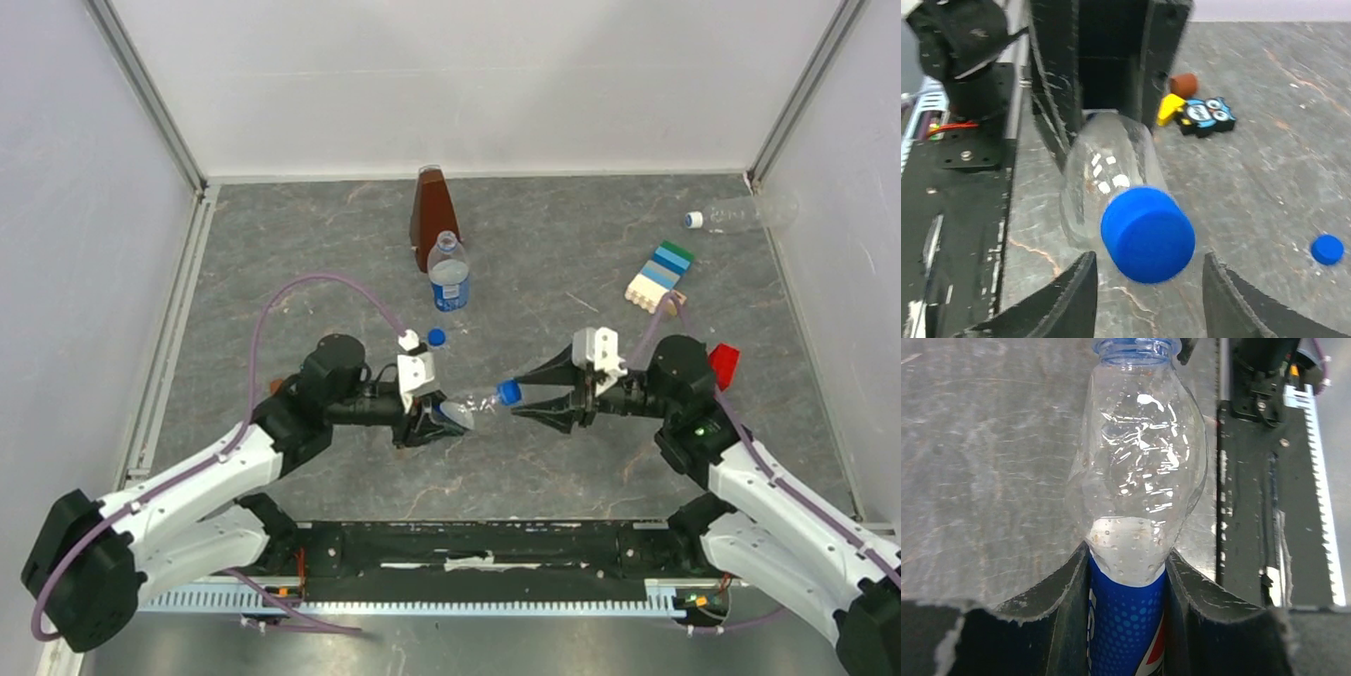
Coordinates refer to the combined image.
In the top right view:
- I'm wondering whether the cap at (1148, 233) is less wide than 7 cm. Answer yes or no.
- Yes
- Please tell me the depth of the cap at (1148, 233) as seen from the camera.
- 13.3 cm
